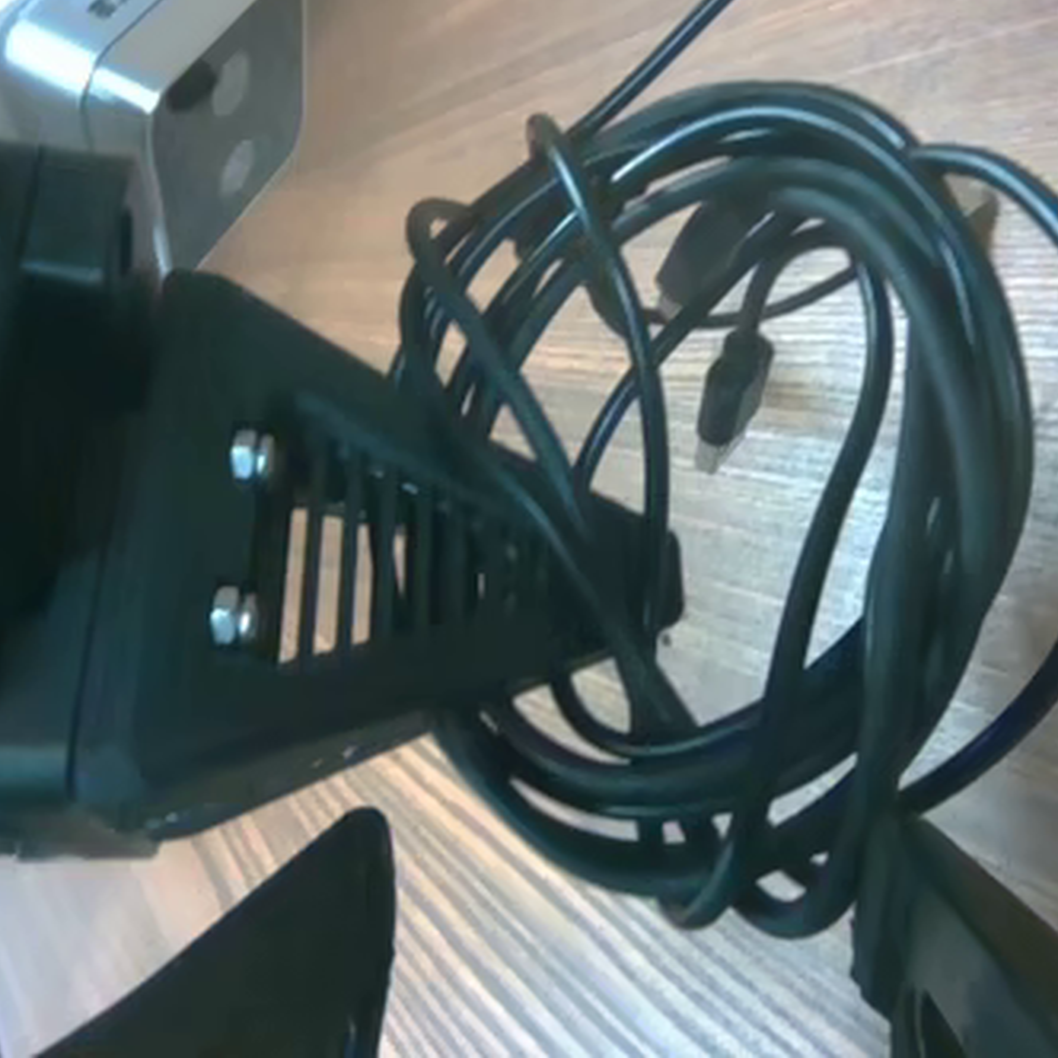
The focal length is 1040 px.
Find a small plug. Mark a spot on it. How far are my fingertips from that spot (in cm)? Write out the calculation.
Where the fingertips would meet: at (637, 862), depth ≈ 9.5 cm
Small plug: at (737, 371), depth ≈ 27.9 cm
Forward = object depth - fingertip depth = 27.9 - 9.5 = 18.4 cm
Right of the fingertips ≈ 2.7 cm
Down from the fingertips ≈ -6.5 cm
Straight-line distance = √(forward² + right² + down²) = √(18.4² + 2.7² + (-6.5)²) = 19.7 cm
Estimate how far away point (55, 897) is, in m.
0.558
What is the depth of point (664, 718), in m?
0.133
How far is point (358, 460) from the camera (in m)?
0.137
